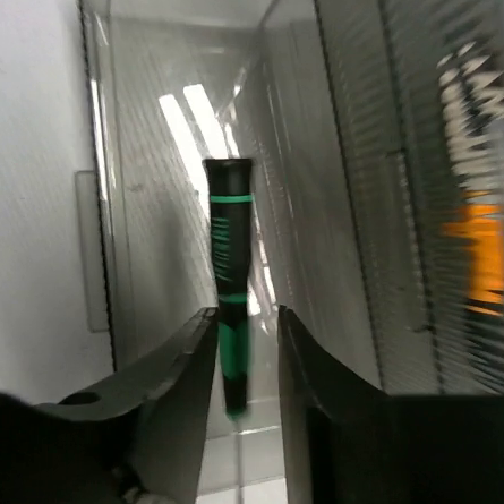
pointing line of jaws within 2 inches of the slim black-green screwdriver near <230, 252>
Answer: Yes.
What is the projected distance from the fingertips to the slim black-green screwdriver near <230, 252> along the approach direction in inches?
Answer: 0.3
